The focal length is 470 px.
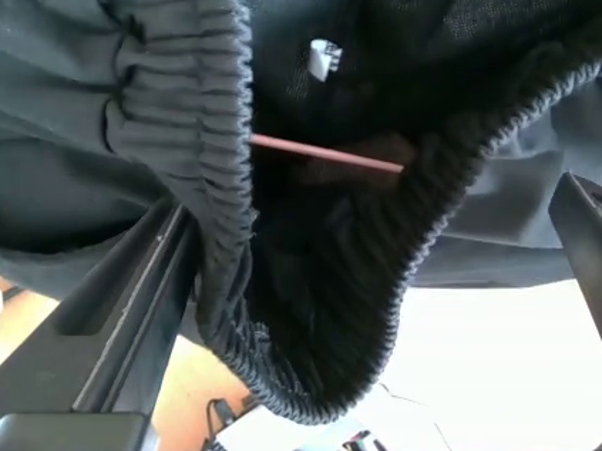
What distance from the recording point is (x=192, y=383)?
3.817ft

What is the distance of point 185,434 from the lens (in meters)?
1.117

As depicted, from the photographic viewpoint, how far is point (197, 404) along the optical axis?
1.149 meters

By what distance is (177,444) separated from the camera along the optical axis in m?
1.111

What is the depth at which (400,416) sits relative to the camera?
965 mm

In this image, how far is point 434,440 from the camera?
963 millimetres
